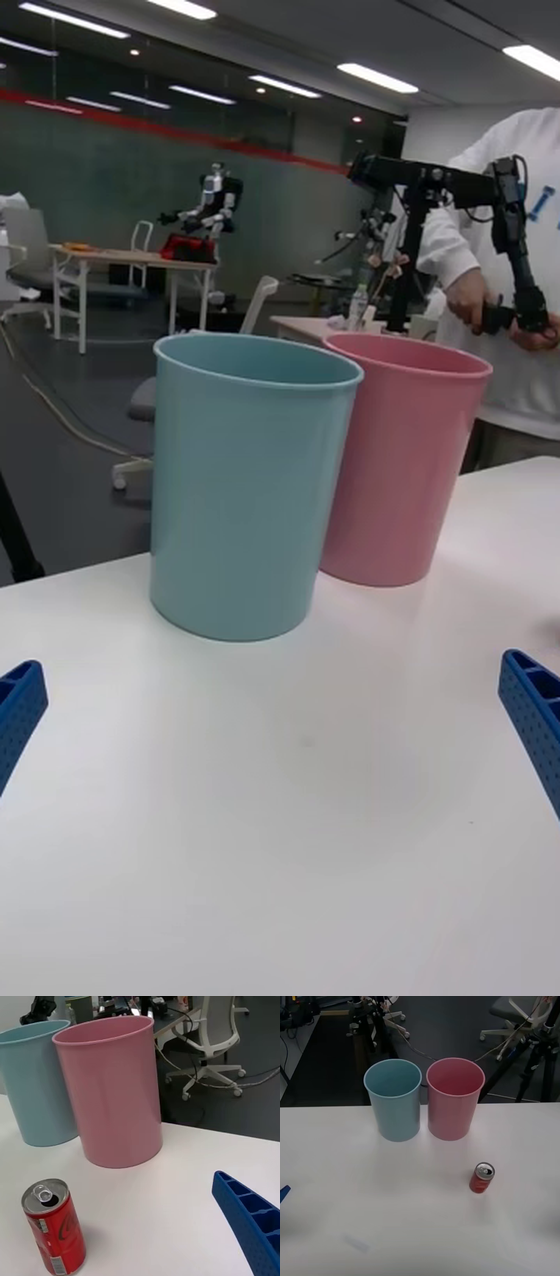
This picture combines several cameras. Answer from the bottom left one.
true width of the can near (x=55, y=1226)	50 mm
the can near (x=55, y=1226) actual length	117 mm
